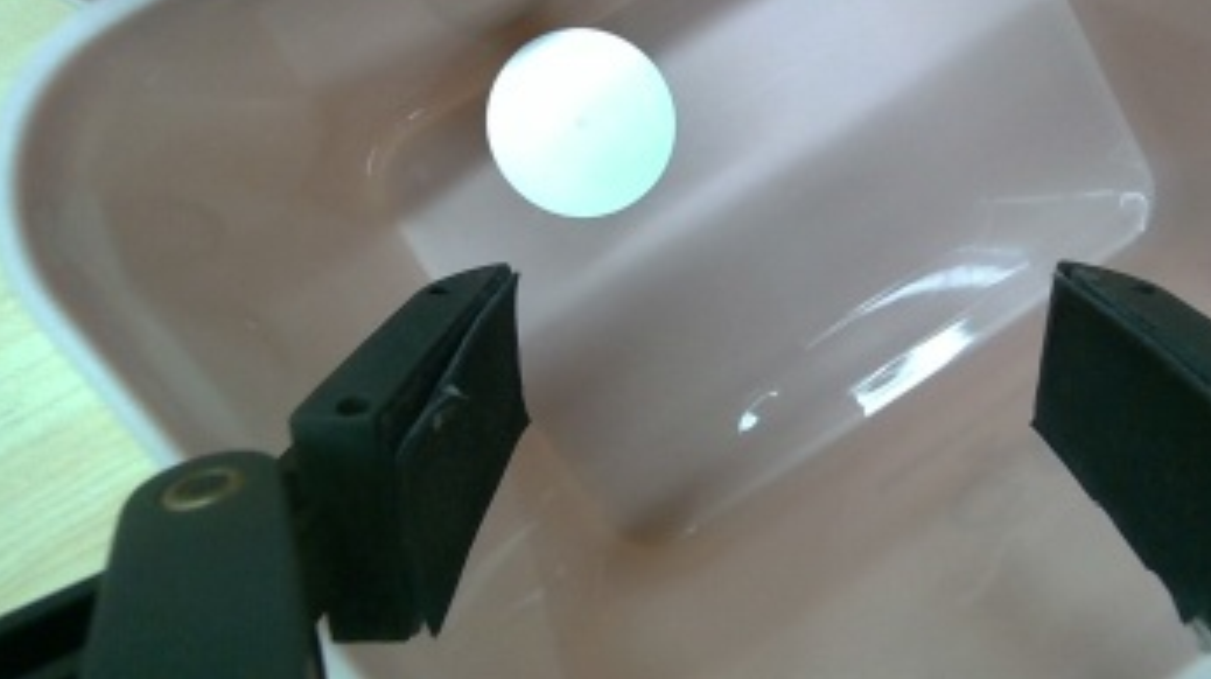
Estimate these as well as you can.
Query: To pick up the round white cap, how wide is it across, in millimeters? Number only.
Result: 39
Query: Where along the depth axis is the box, counting from the camera, in millimeters? Number only.
Result: 232
Query: What is the true 3D distance from the round white cap at (582, 120) to the box at (876, 278), in millimeters? Number only.
Result: 112
